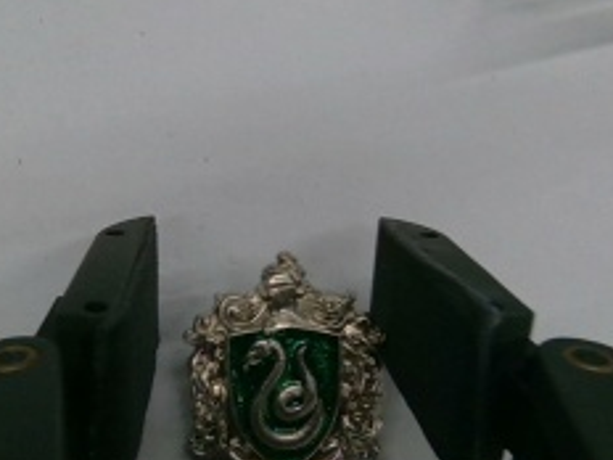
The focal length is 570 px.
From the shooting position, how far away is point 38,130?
0.390 ft

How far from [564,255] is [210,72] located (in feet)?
0.28

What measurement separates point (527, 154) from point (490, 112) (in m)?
0.01

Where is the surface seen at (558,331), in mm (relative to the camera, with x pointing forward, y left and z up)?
(119, -49, -20)

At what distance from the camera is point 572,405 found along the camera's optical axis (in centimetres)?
6.6

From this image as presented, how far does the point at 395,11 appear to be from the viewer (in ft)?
0.47

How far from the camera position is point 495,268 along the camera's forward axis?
0.400 feet

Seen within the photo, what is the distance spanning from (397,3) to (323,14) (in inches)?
0.73

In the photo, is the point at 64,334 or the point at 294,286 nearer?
the point at 64,334

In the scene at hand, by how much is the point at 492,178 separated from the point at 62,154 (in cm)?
9.3

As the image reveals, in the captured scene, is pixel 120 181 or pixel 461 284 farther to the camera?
pixel 120 181

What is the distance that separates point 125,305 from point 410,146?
0.08 metres

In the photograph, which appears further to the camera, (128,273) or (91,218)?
(91,218)

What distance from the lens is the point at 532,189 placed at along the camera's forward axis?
13.1 centimetres

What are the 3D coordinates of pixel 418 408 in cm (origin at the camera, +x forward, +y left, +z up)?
(8.9, -1.7, -2.7)

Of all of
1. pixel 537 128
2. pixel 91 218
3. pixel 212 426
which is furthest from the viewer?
pixel 537 128

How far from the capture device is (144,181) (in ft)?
0.39

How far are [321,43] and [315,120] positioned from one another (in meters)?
0.02

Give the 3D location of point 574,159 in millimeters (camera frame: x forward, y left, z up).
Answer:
(135, -58, 15)

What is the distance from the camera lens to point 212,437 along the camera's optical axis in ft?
0.30

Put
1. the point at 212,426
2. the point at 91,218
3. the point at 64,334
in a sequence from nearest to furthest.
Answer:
1. the point at 64,334
2. the point at 212,426
3. the point at 91,218

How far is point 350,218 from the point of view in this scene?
0.12 meters

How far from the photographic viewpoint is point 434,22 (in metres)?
0.14
